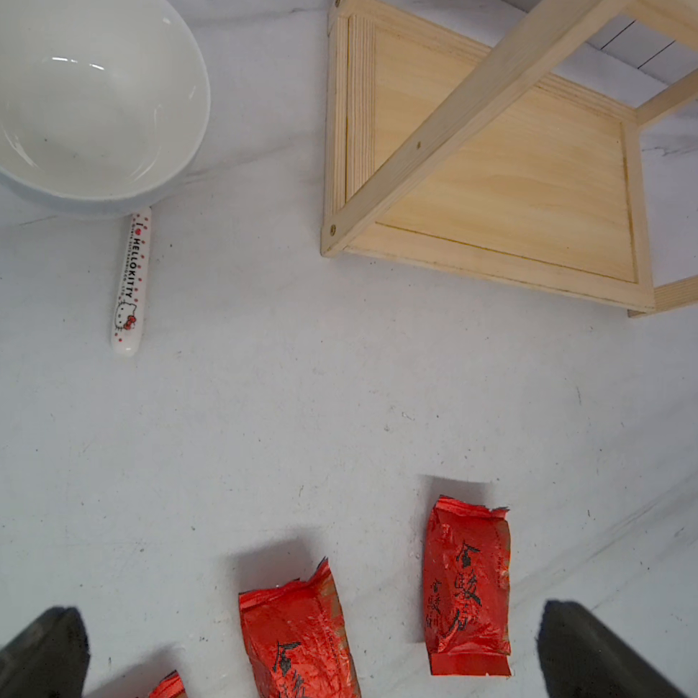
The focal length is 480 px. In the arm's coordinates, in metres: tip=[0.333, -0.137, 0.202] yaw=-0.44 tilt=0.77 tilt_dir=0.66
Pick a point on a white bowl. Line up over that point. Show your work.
White bowl: at (66, 75)
Spot straight below the gripper: (162, 515)
Offset right in the picture ≈ -0.064 m
Offset up in the picture ≈ 0.223 m
Picture right, in the arm's axes = (cos(yaw), sin(yaw)) = (cos(-0.44), sin(-0.44)) = (0.905, -0.426)
Picture up, in the arm's axes = (-sin(yaw), cos(yaw)) = (0.426, 0.905)
Move = offset right × picture right + offset up × picture up = -0.064 × (0.905, -0.426) + 0.223 × (0.426, 0.905) = (0.037, 0.229) m
New position = tip + move = (0.333, -0.137) + (0.037, 0.229) = (0.370, 0.092) m
Length of the move = √(0.037² + 0.229²) = 0.232 m
Lined up before moving (within 0.02 m)? 0.232 ≥ 0.02, so no
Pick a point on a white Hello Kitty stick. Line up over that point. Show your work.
White Hello Kitty stick: at (132, 282)
Spot straight below the gripper: (162, 515)
Offset right in the picture ≈ -0.024 m
Offset up in the picture ≈ 0.118 m
Picture right, in the arm's axes = (cos(yaw), sin(yaw)) = (cos(-0.44), sin(-0.44)) = (0.905, -0.426)
Picture up, in the arm's axes = (-sin(yaw), cos(yaw)) = (0.426, 0.905)
Move = offset right × picture right + offset up × picture up = -0.024 × (0.905, -0.426) + 0.118 × (0.426, 0.905) = (0.029, 0.117) m
New position = tip + move = (0.333, -0.137) + (0.029, 0.117) = (0.362, -0.020) m
Length of the move = √(0.029² + 0.117²) = 0.121 m
Lined up before moving (within 0.02 m)? 0.121 ≥ 0.02, so no
